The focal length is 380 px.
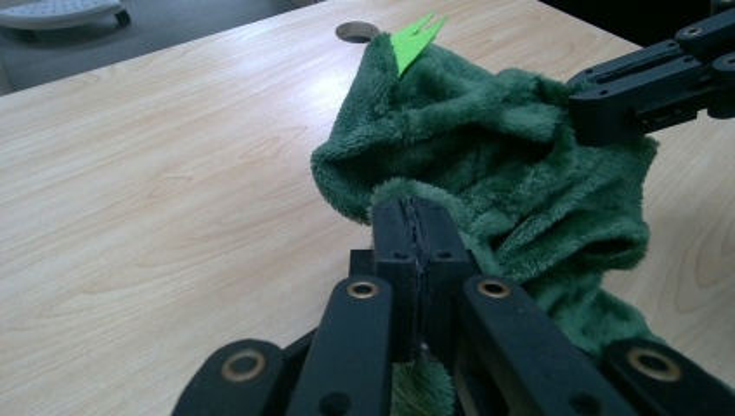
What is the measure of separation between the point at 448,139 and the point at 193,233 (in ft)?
0.598

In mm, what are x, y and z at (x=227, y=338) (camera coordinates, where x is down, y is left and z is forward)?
(72, 77, 207)

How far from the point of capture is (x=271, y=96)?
341mm

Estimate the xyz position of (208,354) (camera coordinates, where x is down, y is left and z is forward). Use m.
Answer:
(0.079, 0.086, 0.201)

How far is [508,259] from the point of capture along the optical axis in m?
0.141

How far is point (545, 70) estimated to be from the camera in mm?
384

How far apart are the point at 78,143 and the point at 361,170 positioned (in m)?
0.280

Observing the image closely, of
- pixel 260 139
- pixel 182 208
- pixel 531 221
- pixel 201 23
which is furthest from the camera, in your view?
pixel 201 23

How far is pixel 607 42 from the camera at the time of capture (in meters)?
0.424

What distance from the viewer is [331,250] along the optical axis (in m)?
0.245

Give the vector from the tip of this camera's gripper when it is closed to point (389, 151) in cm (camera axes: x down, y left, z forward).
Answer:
(-2.7, 0.2, 2.0)

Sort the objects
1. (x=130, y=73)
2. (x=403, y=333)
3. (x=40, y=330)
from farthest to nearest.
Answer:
(x=130, y=73), (x=40, y=330), (x=403, y=333)

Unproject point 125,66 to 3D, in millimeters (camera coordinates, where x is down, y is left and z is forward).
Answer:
(-136, 233, 359)

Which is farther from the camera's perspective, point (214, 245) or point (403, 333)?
point (214, 245)

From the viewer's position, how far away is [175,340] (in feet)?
0.674

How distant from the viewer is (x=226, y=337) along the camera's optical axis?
0.207 meters

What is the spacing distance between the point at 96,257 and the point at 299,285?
130 mm

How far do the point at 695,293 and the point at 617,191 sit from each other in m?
0.146

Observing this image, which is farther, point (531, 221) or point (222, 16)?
point (222, 16)

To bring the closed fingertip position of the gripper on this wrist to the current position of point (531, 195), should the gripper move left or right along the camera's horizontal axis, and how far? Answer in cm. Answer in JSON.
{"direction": "right", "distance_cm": 5.3}

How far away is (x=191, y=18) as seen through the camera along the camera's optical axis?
1.520 meters

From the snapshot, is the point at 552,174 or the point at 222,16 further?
the point at 222,16

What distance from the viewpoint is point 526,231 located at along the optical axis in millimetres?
137

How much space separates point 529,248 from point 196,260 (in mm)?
194

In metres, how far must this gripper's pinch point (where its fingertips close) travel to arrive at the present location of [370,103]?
0.046

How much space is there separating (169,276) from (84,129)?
0.171 metres

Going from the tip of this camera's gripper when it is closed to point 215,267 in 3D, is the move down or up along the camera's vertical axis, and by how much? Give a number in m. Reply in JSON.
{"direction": "down", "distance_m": 0.030}
